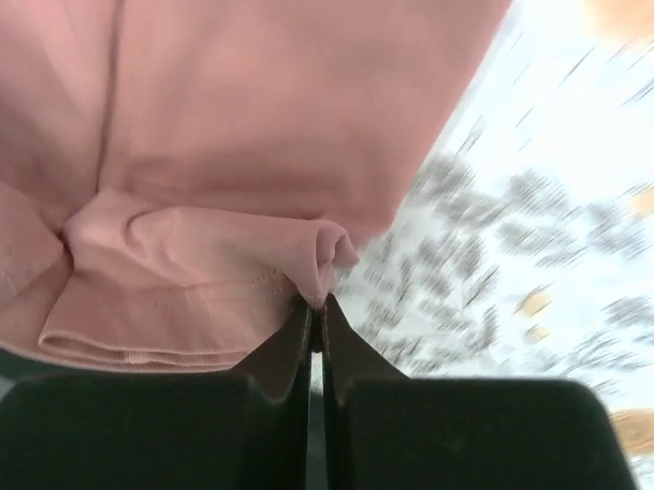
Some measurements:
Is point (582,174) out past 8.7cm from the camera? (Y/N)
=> Y
